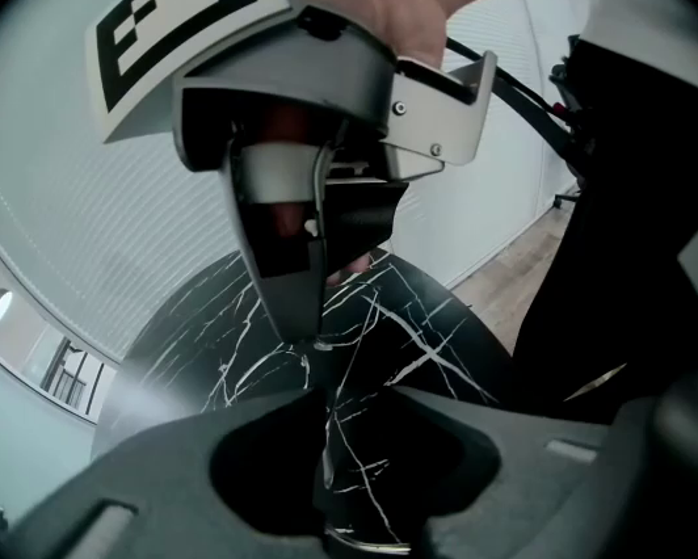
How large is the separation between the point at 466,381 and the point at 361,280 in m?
0.133

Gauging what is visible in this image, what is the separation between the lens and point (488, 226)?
95.0 centimetres

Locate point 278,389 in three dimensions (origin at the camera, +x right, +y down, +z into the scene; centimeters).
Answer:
(-6.1, 9.4, 15.1)

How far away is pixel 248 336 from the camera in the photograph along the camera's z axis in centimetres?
21.0

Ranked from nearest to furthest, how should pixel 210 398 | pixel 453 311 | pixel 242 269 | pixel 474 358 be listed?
pixel 474 358
pixel 453 311
pixel 210 398
pixel 242 269

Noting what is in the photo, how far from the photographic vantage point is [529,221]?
1172 mm

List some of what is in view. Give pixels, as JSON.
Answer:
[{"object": "glasses", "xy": [383, 547]}]

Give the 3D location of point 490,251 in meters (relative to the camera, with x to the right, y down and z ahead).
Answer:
(0.889, -0.190, 1.091)

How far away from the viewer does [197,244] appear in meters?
0.464

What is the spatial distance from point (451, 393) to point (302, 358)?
0.402ft

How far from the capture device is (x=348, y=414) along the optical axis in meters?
0.120

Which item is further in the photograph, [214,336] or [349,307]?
[214,336]

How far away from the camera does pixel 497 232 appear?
1.030m

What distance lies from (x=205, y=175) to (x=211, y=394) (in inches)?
18.81

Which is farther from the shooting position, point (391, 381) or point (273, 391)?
point (273, 391)

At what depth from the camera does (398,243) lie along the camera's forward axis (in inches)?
28.98

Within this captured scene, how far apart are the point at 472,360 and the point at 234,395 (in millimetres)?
213

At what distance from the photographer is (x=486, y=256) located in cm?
108.9
